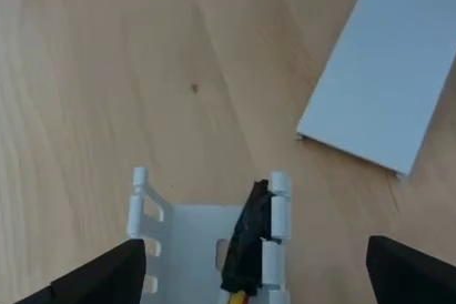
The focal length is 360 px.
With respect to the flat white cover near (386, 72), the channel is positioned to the left in the frame.
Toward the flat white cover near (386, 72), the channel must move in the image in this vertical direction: up.
